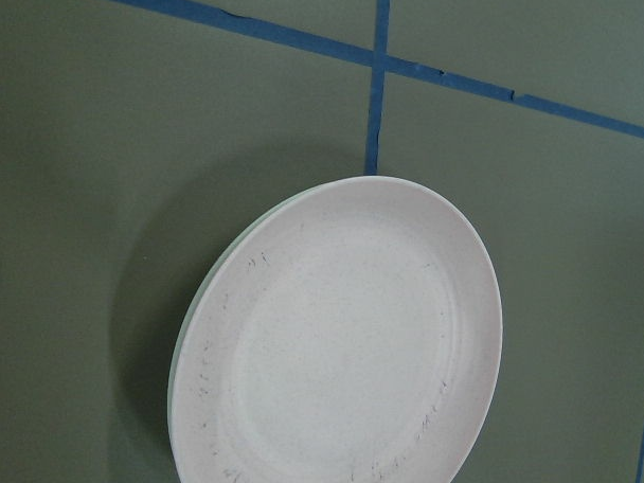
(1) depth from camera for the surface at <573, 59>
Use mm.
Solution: 403
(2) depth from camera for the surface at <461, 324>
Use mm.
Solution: 339
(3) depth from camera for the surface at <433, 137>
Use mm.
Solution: 337
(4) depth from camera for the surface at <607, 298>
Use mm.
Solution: 462
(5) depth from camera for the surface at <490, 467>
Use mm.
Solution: 401
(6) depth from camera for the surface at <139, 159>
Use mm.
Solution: 245
